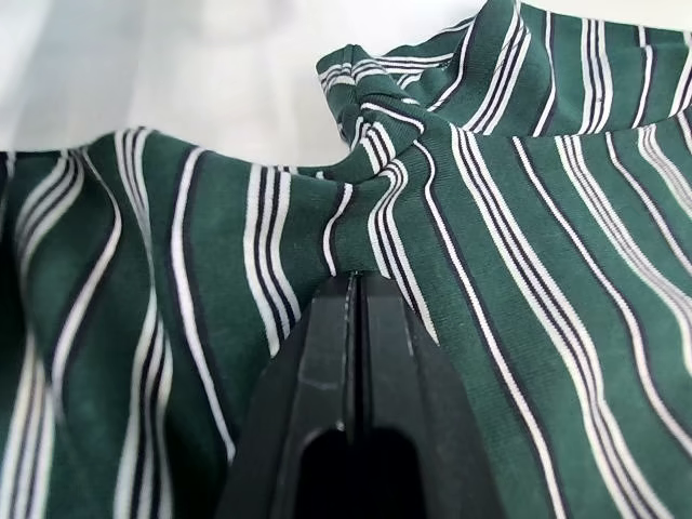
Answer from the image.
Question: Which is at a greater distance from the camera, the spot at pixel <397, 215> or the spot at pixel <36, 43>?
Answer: the spot at pixel <36, 43>

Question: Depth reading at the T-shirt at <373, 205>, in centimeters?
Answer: ~10.6 cm

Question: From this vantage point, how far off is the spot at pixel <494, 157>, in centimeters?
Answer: ~12.5 cm

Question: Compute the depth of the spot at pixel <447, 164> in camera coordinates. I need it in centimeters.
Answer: ~11.8 cm

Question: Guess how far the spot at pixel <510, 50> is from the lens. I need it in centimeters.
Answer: ~14.1 cm

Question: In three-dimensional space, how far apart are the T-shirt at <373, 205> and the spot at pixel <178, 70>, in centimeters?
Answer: ~12.4 cm

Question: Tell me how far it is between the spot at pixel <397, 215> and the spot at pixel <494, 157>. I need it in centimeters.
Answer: ~5.1 cm

